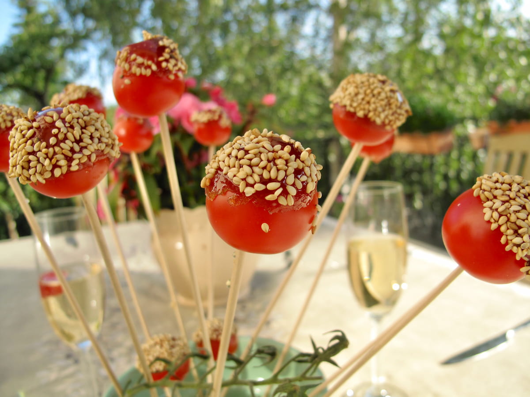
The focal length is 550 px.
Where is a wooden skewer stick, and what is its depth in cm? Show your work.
Position in the image: (182, 224)
Edges: (160, 116), (211, 363)
Apparent span = sqrt((211 - 160)^2 + (363 - 116)^2) = 252 px
True span ≈ 9.3 cm
Distance = focal length * true span / apparent span = 550 * 9.3 / 252 = 20.3 cm
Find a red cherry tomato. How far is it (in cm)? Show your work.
Position in the image: (63, 150)
Edges: (11, 159), (117, 141)
Apparent span = sqrt((117 - 11)^2 + (159 - 141)^2) = 108 px
True span ≈ 3.2 cm
Distance = focal length * true span / apparent span = 550 * 3.2 / 108 = 16.3 cm
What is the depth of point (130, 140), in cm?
24.3
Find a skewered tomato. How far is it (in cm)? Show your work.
Position in the image: (262, 192)
Edges: (257, 252), (266, 130)
Apparent span = sqrt((266 - 257)^2 + (252 - 130)^2) = 122 px
True span ≈ 3.3 cm
Distance = focal length * true span / apparent span = 550 * 3.3 / 122 = 14.9 cm
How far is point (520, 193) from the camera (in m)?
0.16
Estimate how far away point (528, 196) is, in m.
0.16
